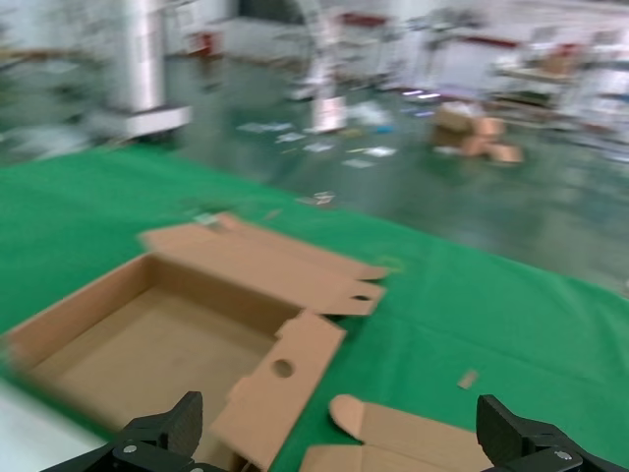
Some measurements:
> ok so the point at (506, 153) and the point at (313, 63), which one is further away from the camera in this shot
The point at (313, 63)
> What's the z-distance of the point at (257, 114) from the camera? (Unit: m)
Roughly 4.38 m
> Check which of the point at (99, 345) and the point at (5, 132) is farther from the camera.
The point at (5, 132)
> Tell me the distance from the viewpoint to the point at (136, 43). (Unit: m)
Roughly 2.64 m
> depth of the point at (3, 168)
(Unit: m)
Roughly 0.73 m
> how far the point at (136, 43) from the point at (313, 63)
(Unit: m)
Roughly 2.85 m
